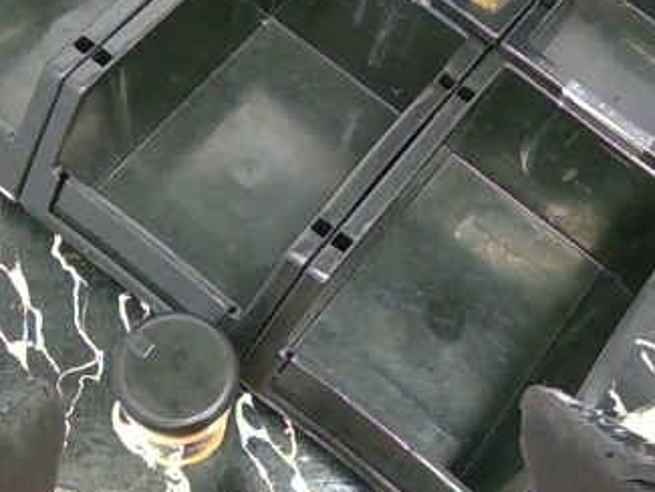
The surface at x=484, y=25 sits 34.6cm from the camera.
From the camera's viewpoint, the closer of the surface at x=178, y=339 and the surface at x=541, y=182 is the surface at x=178, y=339.
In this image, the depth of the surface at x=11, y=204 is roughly 37.0cm.
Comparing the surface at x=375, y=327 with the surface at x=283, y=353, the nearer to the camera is the surface at x=283, y=353.
